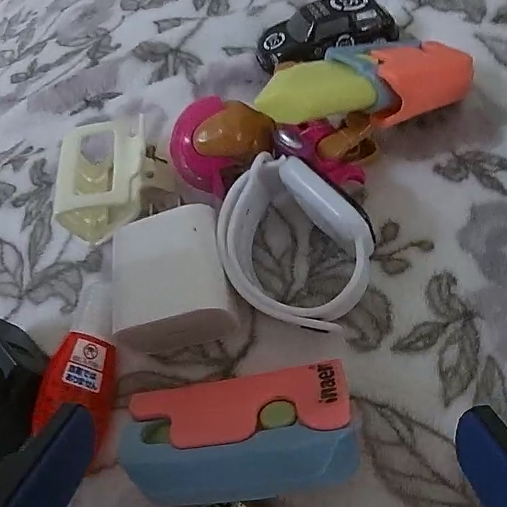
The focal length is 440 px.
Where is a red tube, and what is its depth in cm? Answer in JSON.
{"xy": [80, 371], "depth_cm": 14.2}
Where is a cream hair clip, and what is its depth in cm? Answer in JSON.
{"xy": [101, 182], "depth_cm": 17.2}
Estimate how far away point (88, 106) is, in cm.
23.0
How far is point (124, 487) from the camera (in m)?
0.14
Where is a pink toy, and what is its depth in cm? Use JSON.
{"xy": [208, 140], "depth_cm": 15.2}
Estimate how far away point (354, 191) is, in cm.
16.9
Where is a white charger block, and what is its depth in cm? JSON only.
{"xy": [169, 286], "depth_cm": 14.0}
